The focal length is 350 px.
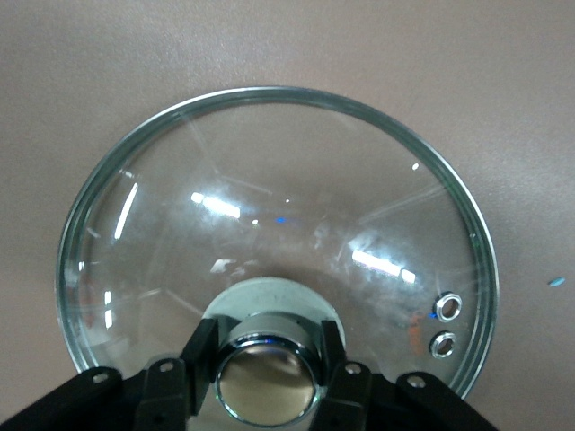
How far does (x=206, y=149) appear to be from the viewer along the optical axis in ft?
0.58

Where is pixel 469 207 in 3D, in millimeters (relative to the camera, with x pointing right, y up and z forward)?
(93, 6, 181)

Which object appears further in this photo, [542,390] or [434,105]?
[542,390]

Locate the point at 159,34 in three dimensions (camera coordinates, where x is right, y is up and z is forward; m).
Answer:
(-0.065, 0.091, 0.170)

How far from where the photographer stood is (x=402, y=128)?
0.571 ft

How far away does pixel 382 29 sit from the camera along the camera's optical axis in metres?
0.17

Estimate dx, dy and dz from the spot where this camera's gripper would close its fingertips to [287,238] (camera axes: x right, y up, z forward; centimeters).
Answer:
(0.9, 5.2, 2.3)

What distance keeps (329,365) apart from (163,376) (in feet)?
0.19

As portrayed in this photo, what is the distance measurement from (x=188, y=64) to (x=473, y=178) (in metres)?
0.16

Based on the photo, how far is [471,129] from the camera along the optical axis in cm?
17.4

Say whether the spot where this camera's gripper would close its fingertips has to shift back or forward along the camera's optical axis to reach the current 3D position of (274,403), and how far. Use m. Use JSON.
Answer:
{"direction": "back", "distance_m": 0.028}

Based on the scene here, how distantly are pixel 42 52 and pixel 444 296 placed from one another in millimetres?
247

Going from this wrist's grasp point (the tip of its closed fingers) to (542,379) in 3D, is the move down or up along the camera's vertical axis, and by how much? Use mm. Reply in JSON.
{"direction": "down", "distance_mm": 33}

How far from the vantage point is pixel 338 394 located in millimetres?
99

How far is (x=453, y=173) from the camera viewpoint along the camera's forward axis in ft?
0.58

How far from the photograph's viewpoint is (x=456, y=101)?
17.1 cm

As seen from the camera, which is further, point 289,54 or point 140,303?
point 140,303

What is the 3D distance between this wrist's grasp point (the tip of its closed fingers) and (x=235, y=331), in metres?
0.03

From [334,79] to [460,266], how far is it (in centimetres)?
11.9

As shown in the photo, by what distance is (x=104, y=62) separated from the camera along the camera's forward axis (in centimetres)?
17.5

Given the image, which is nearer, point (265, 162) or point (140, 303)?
point (265, 162)

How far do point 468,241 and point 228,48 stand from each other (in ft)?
0.52

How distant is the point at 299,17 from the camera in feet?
0.54

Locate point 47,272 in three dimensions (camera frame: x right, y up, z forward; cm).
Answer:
(-14.5, -3.2, 20.6)

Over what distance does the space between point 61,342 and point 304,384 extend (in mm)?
172
